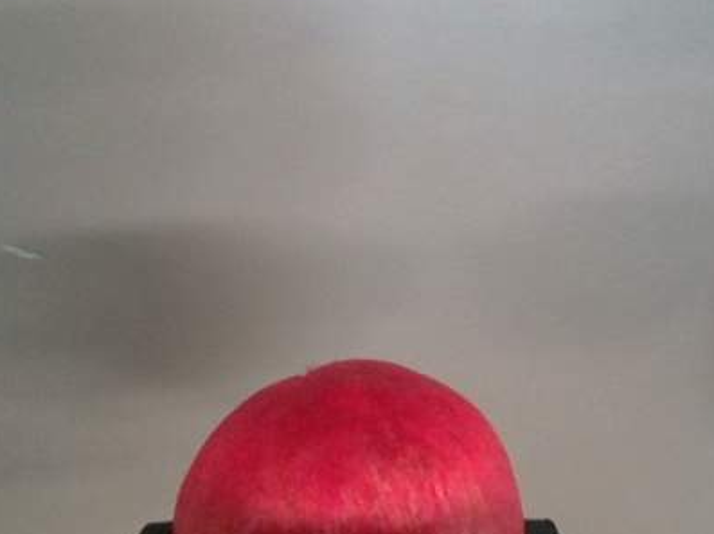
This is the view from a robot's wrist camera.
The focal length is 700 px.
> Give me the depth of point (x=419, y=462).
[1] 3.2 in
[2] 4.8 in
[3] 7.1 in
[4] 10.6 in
[2] 4.8 in
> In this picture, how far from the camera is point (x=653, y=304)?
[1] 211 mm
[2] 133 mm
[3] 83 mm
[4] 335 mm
[4] 335 mm
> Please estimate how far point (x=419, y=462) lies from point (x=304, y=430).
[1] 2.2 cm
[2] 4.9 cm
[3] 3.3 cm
[1] 2.2 cm
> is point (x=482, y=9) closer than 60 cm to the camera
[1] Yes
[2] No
[1] Yes
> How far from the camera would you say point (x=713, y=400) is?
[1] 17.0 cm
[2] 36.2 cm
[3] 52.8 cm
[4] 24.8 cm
[2] 36.2 cm
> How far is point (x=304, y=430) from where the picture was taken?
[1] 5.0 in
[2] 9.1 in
[1] 5.0 in
